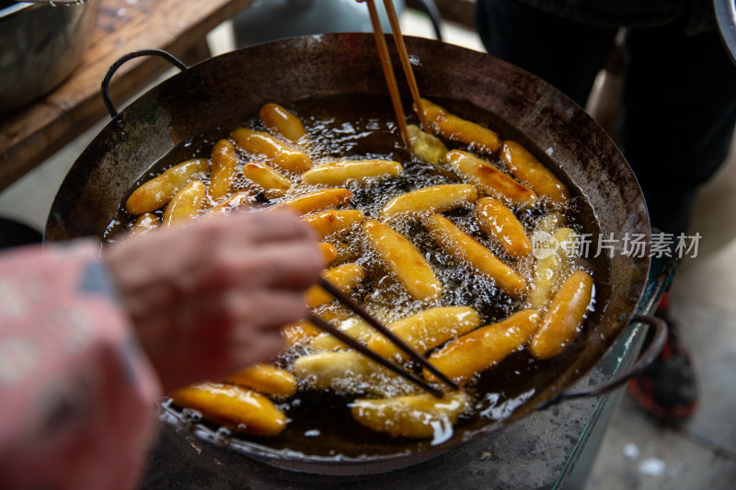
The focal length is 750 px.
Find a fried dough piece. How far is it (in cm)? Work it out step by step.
Location: (233, 407)
Edges: (169, 393), (285, 424)
Span in the image = √((285 − 169)² + (424 − 393)²) = 120 px
Real span ≈ 11.6 cm
Depth = focal length × real span ÷ span in the image = 750 × 11.6 ÷ 120 = 72.5 cm
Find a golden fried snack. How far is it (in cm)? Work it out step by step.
Location: (349, 374)
Edges: (293, 364), (416, 389)
Span in the image = √((416 − 293)² + (389 − 364)²) = 126 px
Real span ≈ 12.6 cm
Depth = focal length × real span ÷ span in the image = 750 × 12.6 ÷ 126 = 75.0 cm
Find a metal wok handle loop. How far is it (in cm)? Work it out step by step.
Location: (628, 374)
Edges: (540, 409), (666, 331)
Span in the image = √((666 − 540)² + (409 − 331)²) = 148 px
Real span ≈ 13.4 cm
Depth = focal length × real span ÷ span in the image = 750 × 13.4 ÷ 148 = 67.9 cm
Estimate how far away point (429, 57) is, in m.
1.072
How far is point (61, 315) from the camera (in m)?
0.463
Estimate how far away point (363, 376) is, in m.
0.757
